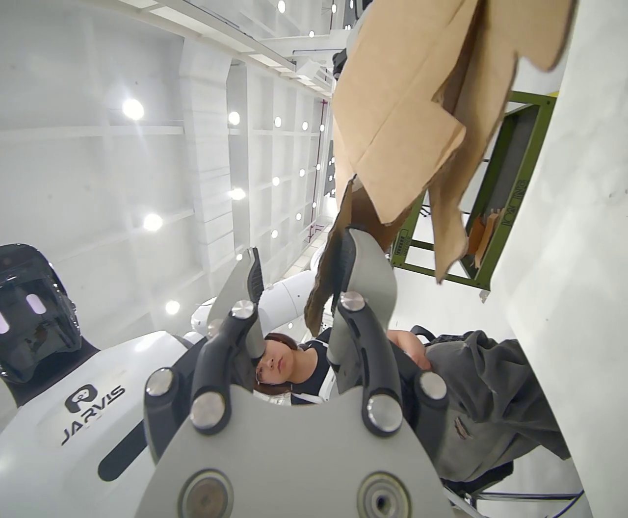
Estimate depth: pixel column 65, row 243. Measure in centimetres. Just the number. 334.9
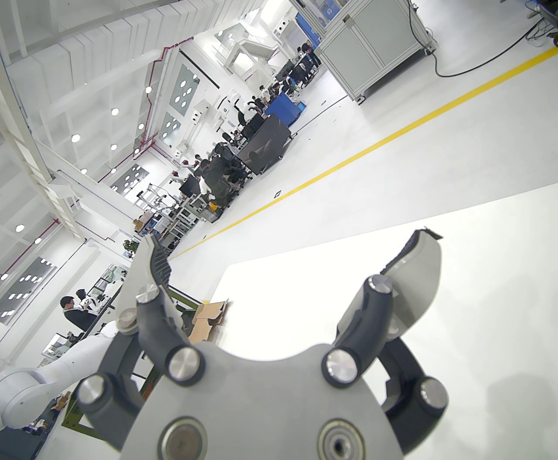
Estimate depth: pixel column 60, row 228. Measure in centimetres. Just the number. 584.5
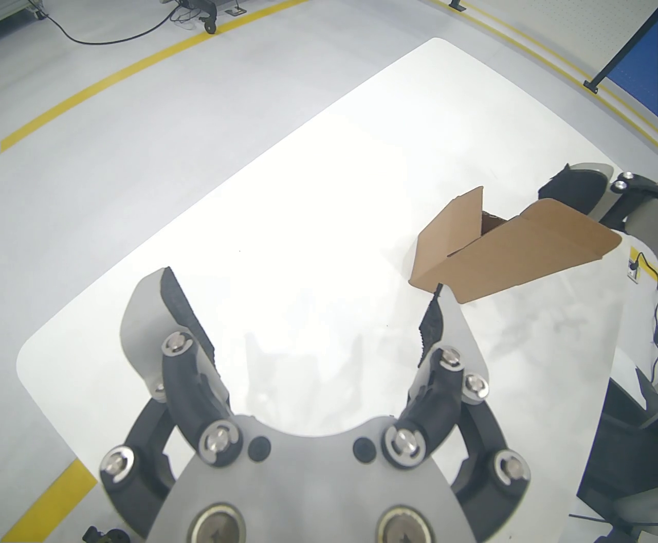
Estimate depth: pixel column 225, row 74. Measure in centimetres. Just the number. 134.4
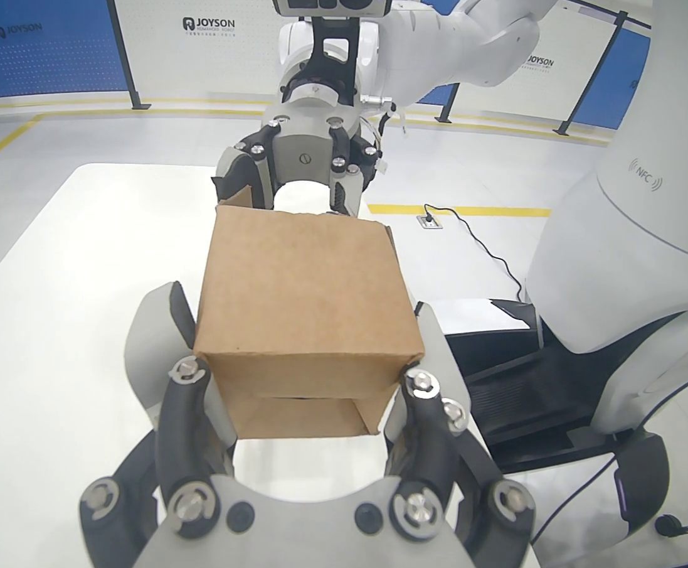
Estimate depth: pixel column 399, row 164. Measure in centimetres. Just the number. 237.6
